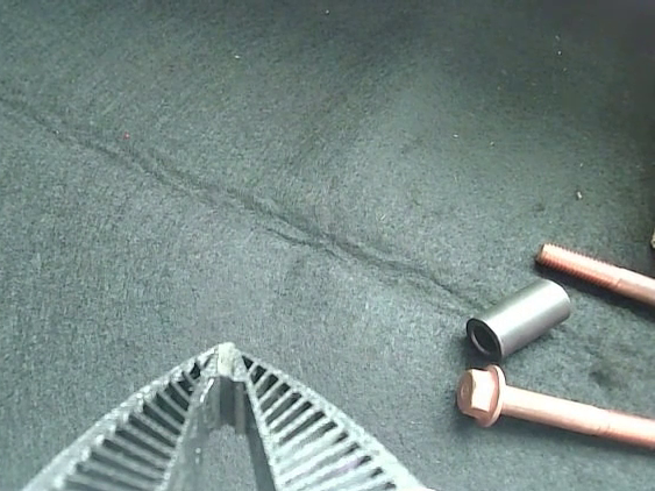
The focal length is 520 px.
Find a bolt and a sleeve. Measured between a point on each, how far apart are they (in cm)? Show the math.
Bolt: at (562, 407), depth ≈ 17.2 cm
Sleeve: at (518, 318), depth ≈ 18.2 cm
Offset in the image plane ≈ 3.0 cm
Depth offset = 18.2 - 17.2 = 1.0 cm
Straight-line distance = sqrt(offset in the image plane^2 + depth offset^2) = sqrt(3.0^2 + 1.0^2) = 3.2 cm
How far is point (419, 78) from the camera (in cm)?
26.0
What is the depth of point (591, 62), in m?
0.267
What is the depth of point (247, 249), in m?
0.210
